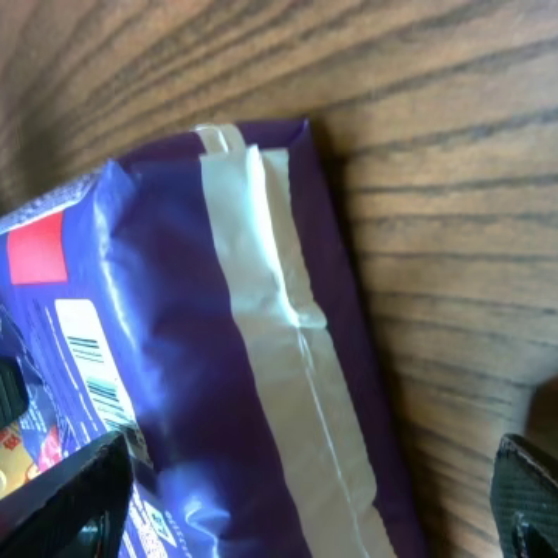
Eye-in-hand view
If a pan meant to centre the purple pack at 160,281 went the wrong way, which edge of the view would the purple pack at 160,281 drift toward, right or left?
left
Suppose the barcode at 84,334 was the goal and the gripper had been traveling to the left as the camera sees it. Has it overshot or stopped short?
stopped short
